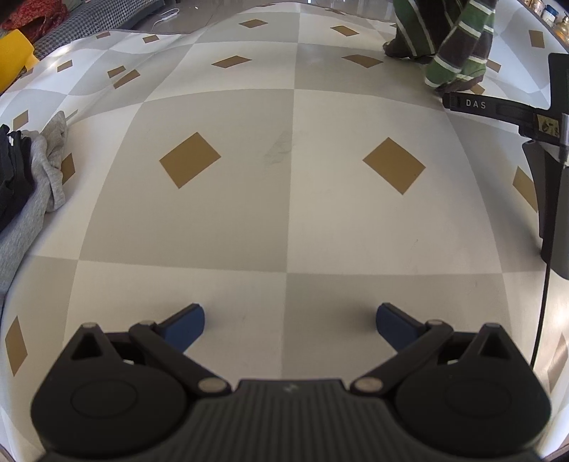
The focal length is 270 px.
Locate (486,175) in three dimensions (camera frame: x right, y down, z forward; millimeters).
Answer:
(195, -69, 204)

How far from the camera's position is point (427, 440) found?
0.123 ft

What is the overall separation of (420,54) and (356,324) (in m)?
0.352

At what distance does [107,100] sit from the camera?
257mm

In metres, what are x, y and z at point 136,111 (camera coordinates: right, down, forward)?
(-0.176, -0.153, 0.236)

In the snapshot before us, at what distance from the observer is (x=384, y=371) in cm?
6.5

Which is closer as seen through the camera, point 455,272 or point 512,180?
point 455,272

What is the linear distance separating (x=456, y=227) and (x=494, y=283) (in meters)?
0.056

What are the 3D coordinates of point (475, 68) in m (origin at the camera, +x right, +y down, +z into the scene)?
(0.206, -0.197, 0.190)

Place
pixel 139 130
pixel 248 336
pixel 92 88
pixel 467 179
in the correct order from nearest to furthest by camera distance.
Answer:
pixel 248 336 → pixel 467 179 → pixel 139 130 → pixel 92 88

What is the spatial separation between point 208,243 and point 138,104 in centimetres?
21.5

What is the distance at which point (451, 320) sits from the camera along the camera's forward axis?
5.97 inches

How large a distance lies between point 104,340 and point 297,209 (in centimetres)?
14.6

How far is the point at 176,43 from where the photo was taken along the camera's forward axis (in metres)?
0.340

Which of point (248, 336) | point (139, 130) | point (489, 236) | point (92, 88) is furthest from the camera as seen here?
point (92, 88)

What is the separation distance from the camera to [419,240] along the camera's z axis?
6.91 inches

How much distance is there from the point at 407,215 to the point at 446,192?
51mm

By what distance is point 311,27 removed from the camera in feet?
1.209

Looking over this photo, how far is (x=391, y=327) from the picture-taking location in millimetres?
122

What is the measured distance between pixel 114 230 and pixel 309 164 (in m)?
0.166

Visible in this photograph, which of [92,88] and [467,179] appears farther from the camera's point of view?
[92,88]

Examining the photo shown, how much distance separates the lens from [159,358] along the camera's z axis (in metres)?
0.070

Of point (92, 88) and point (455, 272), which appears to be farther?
point (92, 88)
